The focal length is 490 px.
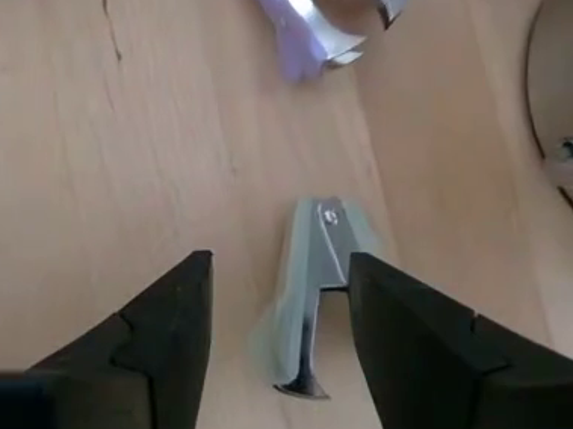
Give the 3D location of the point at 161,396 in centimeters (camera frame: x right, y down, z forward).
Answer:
(-1.6, 2.3, 6.1)

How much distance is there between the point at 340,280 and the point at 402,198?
3.9cm

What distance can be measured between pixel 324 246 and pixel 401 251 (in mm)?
32

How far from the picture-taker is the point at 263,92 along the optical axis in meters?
0.150

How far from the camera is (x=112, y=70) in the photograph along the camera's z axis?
0.137m

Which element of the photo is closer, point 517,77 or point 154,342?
point 154,342

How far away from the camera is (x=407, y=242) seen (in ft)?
0.527

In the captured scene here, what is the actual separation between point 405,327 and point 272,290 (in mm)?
70

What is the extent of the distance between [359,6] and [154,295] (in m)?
0.124

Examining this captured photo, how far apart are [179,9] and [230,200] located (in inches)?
2.38

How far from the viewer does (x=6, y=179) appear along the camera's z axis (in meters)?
0.128

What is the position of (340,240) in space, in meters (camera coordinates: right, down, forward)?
(0.015, 0.007, 0.142)

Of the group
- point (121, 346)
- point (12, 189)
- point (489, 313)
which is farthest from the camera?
point (489, 313)

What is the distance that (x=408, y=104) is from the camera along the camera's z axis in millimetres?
164

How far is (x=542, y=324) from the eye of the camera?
6.79 inches

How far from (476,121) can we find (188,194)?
0.101m

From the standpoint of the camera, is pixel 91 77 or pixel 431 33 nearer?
pixel 91 77

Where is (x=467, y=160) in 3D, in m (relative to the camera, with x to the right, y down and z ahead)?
(0.060, -0.018, 0.169)

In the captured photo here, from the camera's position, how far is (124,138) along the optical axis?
13.7 cm

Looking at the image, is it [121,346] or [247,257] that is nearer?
[121,346]

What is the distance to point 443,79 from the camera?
6.64 inches

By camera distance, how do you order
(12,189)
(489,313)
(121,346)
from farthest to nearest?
(489,313) > (12,189) > (121,346)

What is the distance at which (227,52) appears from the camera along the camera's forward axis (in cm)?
14.8
